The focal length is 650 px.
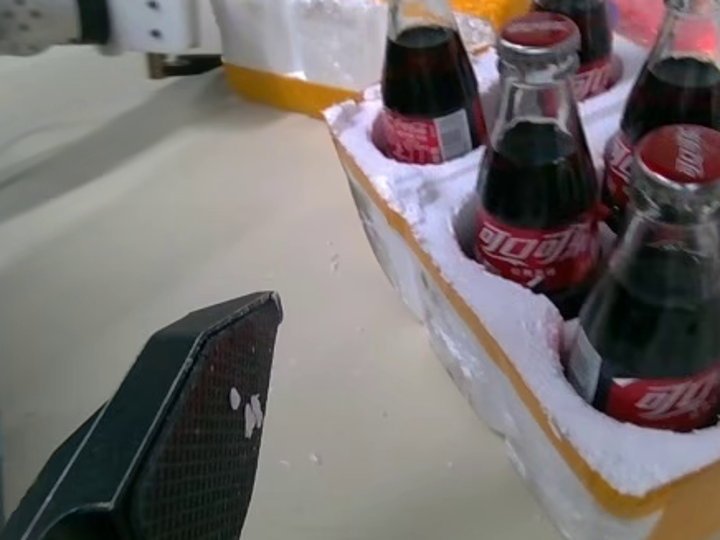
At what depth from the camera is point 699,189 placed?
15.9cm

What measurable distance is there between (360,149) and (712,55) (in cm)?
16.1

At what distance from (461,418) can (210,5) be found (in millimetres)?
363

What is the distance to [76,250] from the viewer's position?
17.48 inches

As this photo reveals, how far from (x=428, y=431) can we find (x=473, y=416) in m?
0.02

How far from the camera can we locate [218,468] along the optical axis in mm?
76

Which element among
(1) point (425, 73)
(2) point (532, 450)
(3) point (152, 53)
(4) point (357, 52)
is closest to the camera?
(2) point (532, 450)

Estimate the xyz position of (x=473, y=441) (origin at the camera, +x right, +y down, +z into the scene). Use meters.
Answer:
(0.051, 0.078, 0.290)

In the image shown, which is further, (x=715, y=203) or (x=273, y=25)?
(x=273, y=25)

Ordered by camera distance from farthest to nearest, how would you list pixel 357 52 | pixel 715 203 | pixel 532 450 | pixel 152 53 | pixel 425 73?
pixel 152 53
pixel 357 52
pixel 425 73
pixel 532 450
pixel 715 203

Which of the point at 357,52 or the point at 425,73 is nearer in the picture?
the point at 425,73

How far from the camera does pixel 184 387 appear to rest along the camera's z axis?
6.9 centimetres

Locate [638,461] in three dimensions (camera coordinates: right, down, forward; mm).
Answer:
(82, 57, 186)

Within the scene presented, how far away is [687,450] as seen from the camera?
0.18 metres

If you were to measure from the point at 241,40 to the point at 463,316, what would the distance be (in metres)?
0.34

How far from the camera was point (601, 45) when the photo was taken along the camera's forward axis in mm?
322

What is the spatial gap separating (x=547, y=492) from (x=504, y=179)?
0.400ft

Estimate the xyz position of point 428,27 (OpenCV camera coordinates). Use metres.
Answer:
(0.031, -0.108, 0.290)

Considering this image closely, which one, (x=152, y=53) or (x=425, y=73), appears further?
(x=152, y=53)

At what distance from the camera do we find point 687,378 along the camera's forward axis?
0.19 m

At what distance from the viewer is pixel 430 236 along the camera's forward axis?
0.867ft

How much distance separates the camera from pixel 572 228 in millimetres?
248

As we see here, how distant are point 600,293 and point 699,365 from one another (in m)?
0.04
